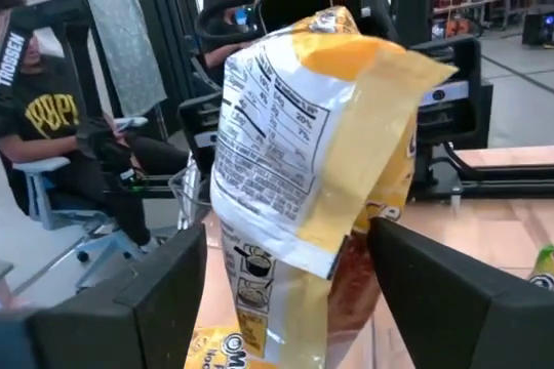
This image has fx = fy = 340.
Which would a tape measure from the camera show a smaller reading for, the green-and-pink Maruchan noodle packet near (550, 276) or the crinkly yellow Maruchan ramen packet near (326, 86)?
[A] the green-and-pink Maruchan noodle packet
[B] the crinkly yellow Maruchan ramen packet
Answer:
[B] the crinkly yellow Maruchan ramen packet
If the crinkly yellow Maruchan ramen packet near (326, 86) is ranked as more distant from the camera than the green-and-pink Maruchan noodle packet near (550, 276), is that ranking correct or wrong?
[A] wrong
[B] correct
Answer:
[A] wrong
Counting items across the picture from one side, which side, right or left, should you count from for the crinkly yellow Maruchan ramen packet near (326, 86) to be counted before the green-and-pink Maruchan noodle packet near (550, 276)?
[A] right
[B] left
Answer:
[B] left
If this photo were printed on thin paper and held up to a light, would the green-and-pink Maruchan noodle packet near (550, 276) look to the right or left of the crinkly yellow Maruchan ramen packet near (326, 86) when seen from the back?
[A] right
[B] left
Answer:
[B] left
In top-left-origin pixel coordinates, is the y of the crinkly yellow Maruchan ramen packet near (326, 86) minus the y of the green-and-pink Maruchan noodle packet near (550, 276) positive or negative?
[A] negative
[B] positive
Answer:
[A] negative
Viewed upside down, would the green-and-pink Maruchan noodle packet near (550, 276) look higher in the photo than the crinkly yellow Maruchan ramen packet near (326, 86)?
[A] yes
[B] no
Answer:
[A] yes
